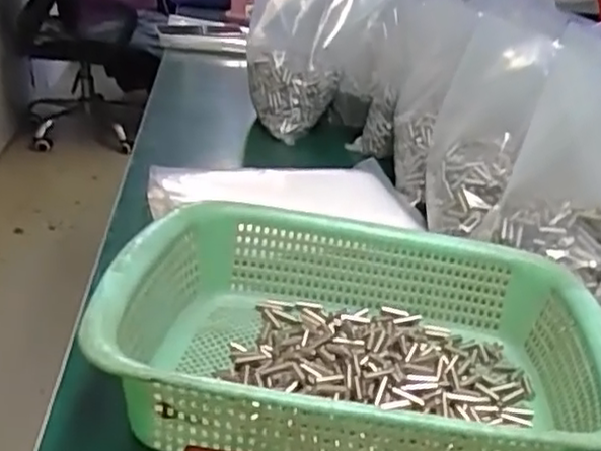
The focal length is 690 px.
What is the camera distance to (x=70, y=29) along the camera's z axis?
2.379 metres

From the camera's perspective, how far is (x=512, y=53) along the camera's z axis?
2.132ft

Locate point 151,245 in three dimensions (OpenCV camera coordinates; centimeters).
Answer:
(-9.0, 1.3, 43.8)

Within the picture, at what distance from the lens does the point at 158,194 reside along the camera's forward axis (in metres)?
0.688

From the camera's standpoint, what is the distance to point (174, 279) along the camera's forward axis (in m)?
0.480

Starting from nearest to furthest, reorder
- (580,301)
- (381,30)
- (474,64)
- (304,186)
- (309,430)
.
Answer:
(309,430) → (580,301) → (474,64) → (304,186) → (381,30)

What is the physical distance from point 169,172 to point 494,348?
35.1 centimetres

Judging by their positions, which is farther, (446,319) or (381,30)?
(381,30)

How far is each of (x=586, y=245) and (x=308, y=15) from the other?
1.699ft

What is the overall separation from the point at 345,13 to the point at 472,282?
0.517 m

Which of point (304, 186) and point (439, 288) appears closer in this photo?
point (439, 288)

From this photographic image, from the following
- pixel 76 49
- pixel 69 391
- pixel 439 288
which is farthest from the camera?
pixel 76 49

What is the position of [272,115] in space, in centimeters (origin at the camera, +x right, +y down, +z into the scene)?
(-3.5, -14.3, 91.5)

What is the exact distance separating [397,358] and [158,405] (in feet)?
0.536

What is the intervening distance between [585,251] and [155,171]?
403 millimetres

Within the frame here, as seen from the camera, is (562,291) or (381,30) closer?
(562,291)

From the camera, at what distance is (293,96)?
35.08 inches

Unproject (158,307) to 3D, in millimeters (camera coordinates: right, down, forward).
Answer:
(-89, 53, 458)

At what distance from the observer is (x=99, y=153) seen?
2752 mm

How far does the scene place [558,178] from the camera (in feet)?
1.728

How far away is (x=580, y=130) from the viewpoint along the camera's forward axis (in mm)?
489

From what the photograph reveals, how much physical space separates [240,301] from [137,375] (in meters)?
0.199

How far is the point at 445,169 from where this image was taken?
65.5 centimetres
